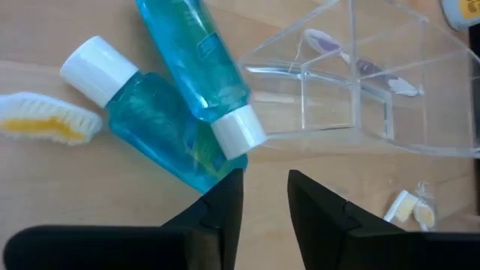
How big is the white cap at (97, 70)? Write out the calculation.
True size ~ 2.2 cm
Endpoints: (75, 51), (119, 89)
Size in pixels = sqrt((119 - 75)**2 + (89 - 51)**2) = 58 px
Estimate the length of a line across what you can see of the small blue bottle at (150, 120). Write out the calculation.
True size ~ 3.2 cm
Endpoints: (132, 144), (175, 89)
Size in pixels = sqrt((175 - 132)**2 + (144 - 89)**2) = 70 px
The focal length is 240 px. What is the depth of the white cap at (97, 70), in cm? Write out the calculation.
Depth = focal length * true size / size in pixels = 240 * 2.2 / 58 = 9.1 cm
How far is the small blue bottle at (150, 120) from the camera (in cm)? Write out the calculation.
Depth = focal length * true size / size in pixels = 240 * 3.2 / 70 = 11.0 cm
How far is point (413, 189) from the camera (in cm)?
28.2
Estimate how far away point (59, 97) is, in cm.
10.5
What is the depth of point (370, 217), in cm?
6.3
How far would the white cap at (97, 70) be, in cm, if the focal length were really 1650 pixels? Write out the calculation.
Depth = focal length * true size / size in pixels = 1650 * 2.2 / 58 = 62.6 cm
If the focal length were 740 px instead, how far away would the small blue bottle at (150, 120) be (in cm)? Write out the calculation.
Depth = focal length * true size / size in pixels = 740 * 3.2 / 70 = 33.8 cm
